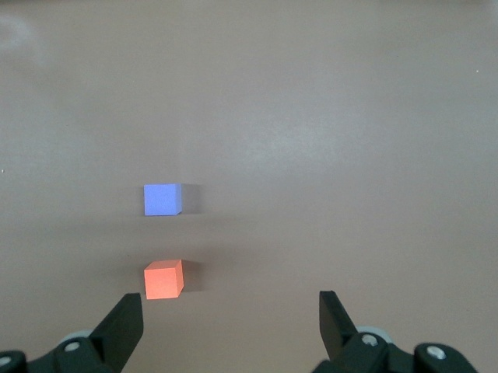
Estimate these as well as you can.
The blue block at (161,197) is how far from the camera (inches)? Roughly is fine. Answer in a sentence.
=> The distance between the lens and the blue block at (161,197) is 23 in.
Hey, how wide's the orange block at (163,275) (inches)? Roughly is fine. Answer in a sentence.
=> The span of the orange block at (163,275) from edge to edge is 3 in.
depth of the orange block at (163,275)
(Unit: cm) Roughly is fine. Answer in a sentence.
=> The range from the camera to the orange block at (163,275) is 59 cm.
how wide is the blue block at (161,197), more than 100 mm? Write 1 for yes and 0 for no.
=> 0
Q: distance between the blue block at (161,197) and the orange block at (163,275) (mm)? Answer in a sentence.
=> distance from the blue block at (161,197) to the orange block at (163,275) is roughly 154 mm
